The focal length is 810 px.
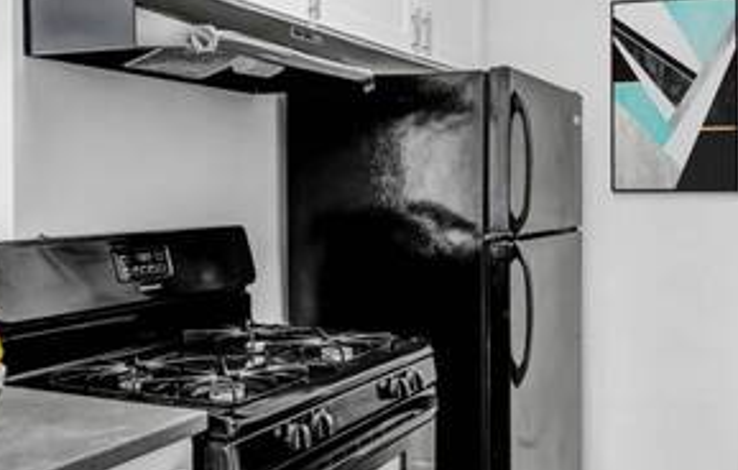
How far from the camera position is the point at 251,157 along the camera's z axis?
260cm

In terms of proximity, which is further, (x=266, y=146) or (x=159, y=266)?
(x=266, y=146)

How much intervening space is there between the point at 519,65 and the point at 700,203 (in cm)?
95

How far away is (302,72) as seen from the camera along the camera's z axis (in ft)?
7.42

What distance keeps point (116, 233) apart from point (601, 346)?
1917 mm

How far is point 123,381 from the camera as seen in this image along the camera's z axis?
1.80 meters

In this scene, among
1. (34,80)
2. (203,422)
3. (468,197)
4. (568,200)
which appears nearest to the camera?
(203,422)

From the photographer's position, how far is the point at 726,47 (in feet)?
9.49

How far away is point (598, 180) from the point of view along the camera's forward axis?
3.18m

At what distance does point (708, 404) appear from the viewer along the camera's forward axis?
299cm

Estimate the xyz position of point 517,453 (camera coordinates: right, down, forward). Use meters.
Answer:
(0.47, 0.68, 2.53)

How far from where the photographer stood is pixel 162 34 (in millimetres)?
1770

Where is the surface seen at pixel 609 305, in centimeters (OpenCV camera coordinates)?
(97, 29, 318)

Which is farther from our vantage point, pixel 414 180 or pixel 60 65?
pixel 414 180

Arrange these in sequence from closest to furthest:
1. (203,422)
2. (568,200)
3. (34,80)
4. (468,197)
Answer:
(203,422) < (34,80) < (468,197) < (568,200)

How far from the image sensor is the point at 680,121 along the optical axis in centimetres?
299

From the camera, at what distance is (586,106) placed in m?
3.19

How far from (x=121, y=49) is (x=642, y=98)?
79.5 inches

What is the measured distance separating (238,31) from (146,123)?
0.37 metres

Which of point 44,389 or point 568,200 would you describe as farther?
point 568,200

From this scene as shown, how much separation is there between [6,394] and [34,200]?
1.41 ft

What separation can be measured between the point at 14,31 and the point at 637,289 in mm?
2275

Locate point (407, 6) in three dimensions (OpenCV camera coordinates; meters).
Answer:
(0.13, -0.76, 2.68)
